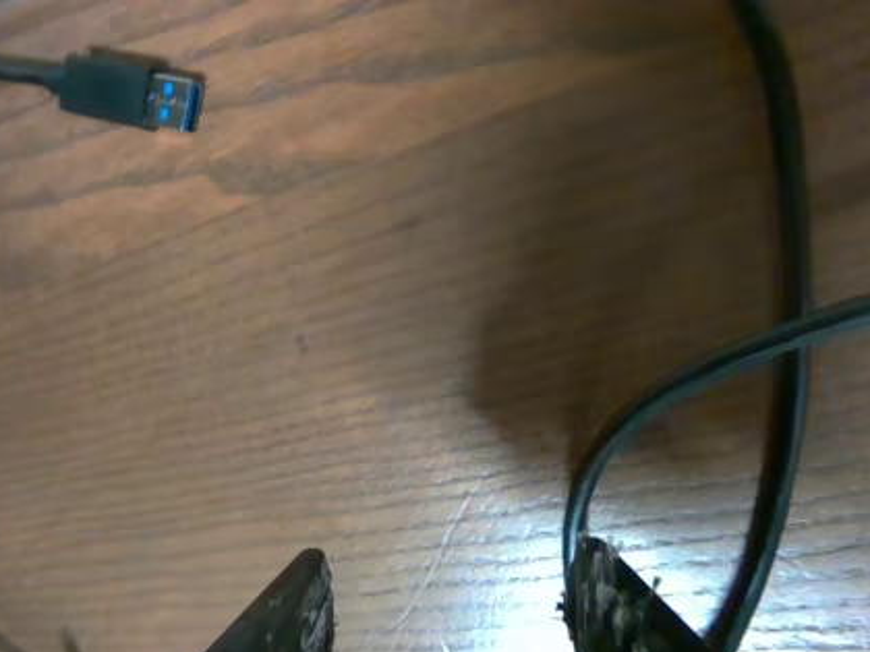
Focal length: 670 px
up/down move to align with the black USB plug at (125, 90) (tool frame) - up by 0.065 metres
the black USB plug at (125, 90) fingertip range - 0.148 metres
